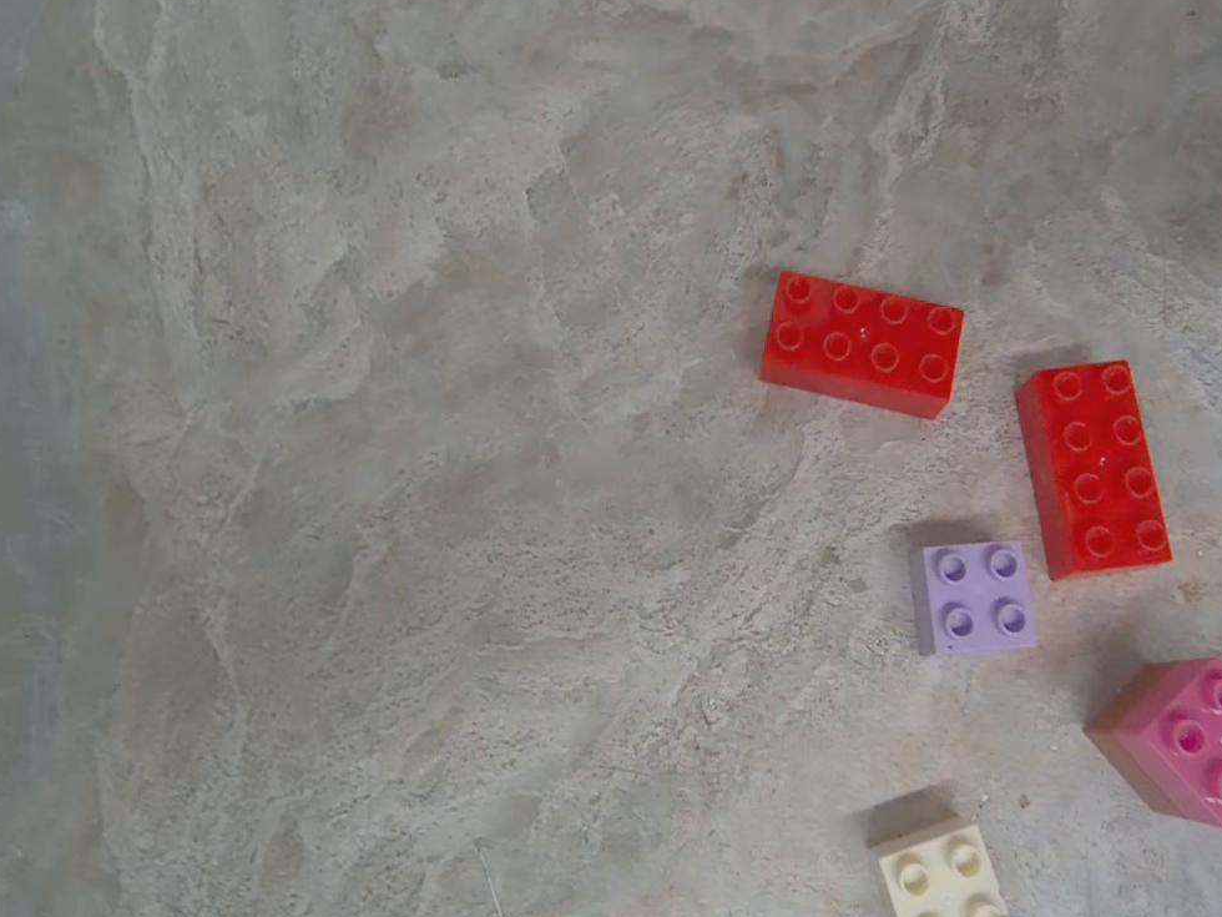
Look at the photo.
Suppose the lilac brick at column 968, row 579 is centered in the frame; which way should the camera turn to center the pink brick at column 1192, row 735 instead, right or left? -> Right.
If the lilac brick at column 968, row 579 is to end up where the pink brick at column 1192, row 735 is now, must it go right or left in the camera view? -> Right.
